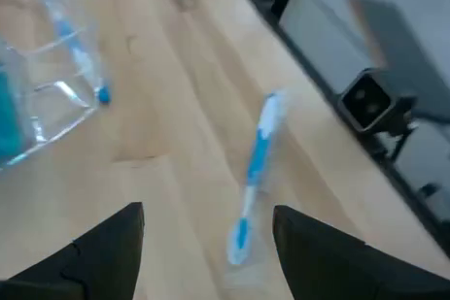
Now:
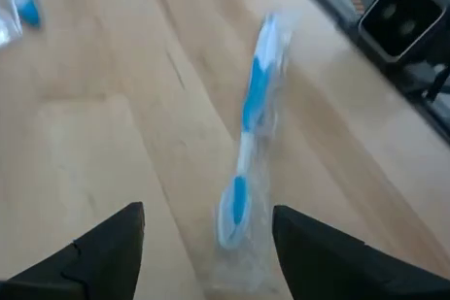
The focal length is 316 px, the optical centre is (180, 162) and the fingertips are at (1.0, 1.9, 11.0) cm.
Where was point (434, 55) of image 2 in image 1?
[392, 129]
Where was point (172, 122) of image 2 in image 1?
[199, 178]
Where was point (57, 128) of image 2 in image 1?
[122, 182]
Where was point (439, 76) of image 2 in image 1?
[398, 143]
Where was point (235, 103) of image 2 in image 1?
[243, 164]
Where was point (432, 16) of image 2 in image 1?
[387, 103]
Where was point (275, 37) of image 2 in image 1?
[275, 112]
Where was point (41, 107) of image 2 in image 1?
[111, 166]
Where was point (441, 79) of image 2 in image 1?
[399, 145]
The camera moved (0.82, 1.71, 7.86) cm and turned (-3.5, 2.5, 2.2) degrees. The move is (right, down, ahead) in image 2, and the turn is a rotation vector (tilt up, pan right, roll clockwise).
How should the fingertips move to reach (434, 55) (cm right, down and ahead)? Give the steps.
Same point in image 1: (392, 129)
Lens distortion: small
With the camera's turn undone = (392, 129) rotated by (3.5, -2.5, -2.2) degrees = (373, 103)
Disparity in x = 373 - 434 = -61 px
Pixels from centre = 373 - 180 = 193 px
Depth = (focal length * move right - pixels from centre * move ahead) / disparity = (316 * 0.82 - 193 * 7.86) / (-61) = (259.12 - 1516.98) / (-61) = -1257.86 / (-61) = 20.6 cm
Right of the camera: about 16.8 cm
Down from the camera: about -7.1 cm
Offset = (right, down, depth) - fingertips = (16.8, -7.1, 20.6) - (1.0, 1.9, 11.0) = (15.8, -9.0, 9.6) cm
Between the fingers? no
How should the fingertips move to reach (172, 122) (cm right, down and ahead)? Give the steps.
Same point in image 1: (199, 178)
Lens distortion: small
With the camera's turn undone = (199, 178) rotated by (3.5, -2.5, -2.2) degrees = (185, 158)
Disparity in y = 158 - 122 = 36 px
Pixels from centre = 158 - 162 = -4 px
Depth = (focal length * move down - pixels from centre * move ahead) / disparity = (316 * 1.71 - (-4) * 7.86) / 36 = (540.36 - (-31.44)) / 36 = 571.8 / 36 = 15.9 cm
Right of the camera = (x - centre x) * depth / focal length = (172 - 180) * 15.9 / 316 = -0.4 cm
Down from the camera = (y - centre y) * depth / focal length = (122 - 162) * 15.9 / 316 = -2.0 cm
Offset = (right, down, depth) - fingertips = (-0.4, -2.0, 15.9) - (1.0, 1.9, 11.0) = (-1.4, -3.9, 4.9) cm
Between the fingers? no
